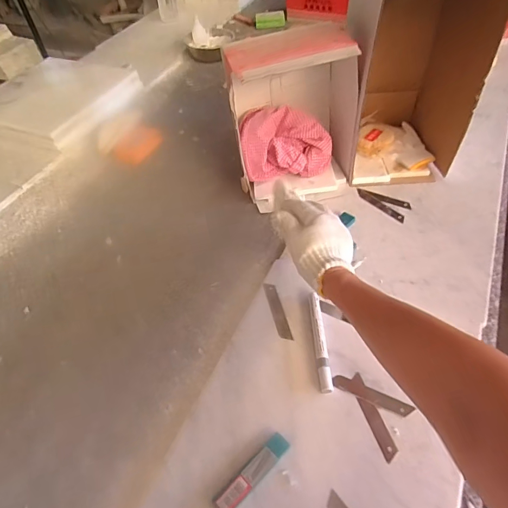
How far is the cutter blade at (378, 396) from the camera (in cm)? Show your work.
Edge pixels: (335, 375), (412, 411)
Real size ~ 10.3 cm
Size in the image = sqrt((412 - 335)**2 + (411 - 375)**2) = 85 px
Focal length ~ 400 px
Depth = focal length * real size / size in the image = 400 * 10.3 / 85 = 48.5 cm
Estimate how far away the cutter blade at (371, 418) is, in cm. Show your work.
Edge pixels: (353, 376), (393, 459)
Real size ~ 10.8 cm
Size in the image = sqrt((393 - 353)**2 + (459 - 376)**2) = 92 px
Depth = focal length * real size / size in the image = 400 * 10.8 / 92 = 47.0 cm
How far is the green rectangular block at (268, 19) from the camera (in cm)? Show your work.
Edge pixels: (254, 22), (285, 18)
Real size ~ 9.9 cm
Size in the image = sqrt((285 - 254)**2 + (22 - 18)**2) = 31 px
Depth = focal length * real size / size in the image = 400 * 9.9 / 31 = 127.7 cm
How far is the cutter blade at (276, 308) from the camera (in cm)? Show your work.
Edge pixels: (268, 283), (286, 339)
Real size ~ 8.5 cm
Size in the image = sqrt((286 - 268)**2 + (339 - 283)**2) = 59 px
Depth = focal length * real size / size in the image = 400 * 8.5 / 59 = 57.6 cm
